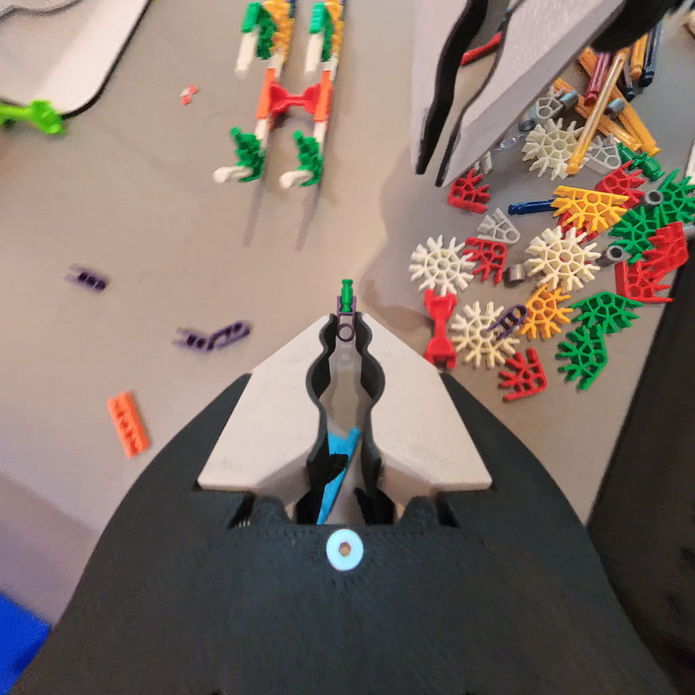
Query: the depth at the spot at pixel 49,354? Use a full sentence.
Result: From where the picture was taken, the spot at pixel 49,354 is about 0.188 m away.
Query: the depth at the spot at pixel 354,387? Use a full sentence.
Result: From where the picture was taken, the spot at pixel 354,387 is about 0.173 m away.
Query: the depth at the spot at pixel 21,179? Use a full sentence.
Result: From where the picture was taken, the spot at pixel 21,179 is about 0.208 m away.
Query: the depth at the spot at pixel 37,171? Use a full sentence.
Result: From where the picture was taken, the spot at pixel 37,171 is about 0.208 m away.
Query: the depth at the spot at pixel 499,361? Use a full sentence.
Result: From where the picture was taken, the spot at pixel 499,361 is about 0.164 m away.
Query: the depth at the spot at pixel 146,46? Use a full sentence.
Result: From where the picture was taken, the spot at pixel 146,46 is about 0.216 m away.
